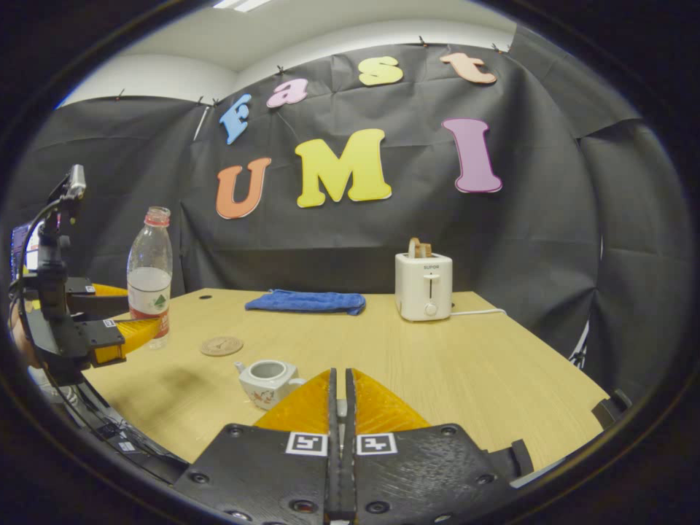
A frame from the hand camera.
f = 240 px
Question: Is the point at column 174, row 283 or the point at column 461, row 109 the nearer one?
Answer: the point at column 461, row 109

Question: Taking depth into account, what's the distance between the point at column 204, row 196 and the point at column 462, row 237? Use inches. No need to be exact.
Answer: about 47 inches

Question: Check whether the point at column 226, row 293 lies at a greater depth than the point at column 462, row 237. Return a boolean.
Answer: true

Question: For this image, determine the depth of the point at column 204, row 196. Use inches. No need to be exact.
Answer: about 39 inches

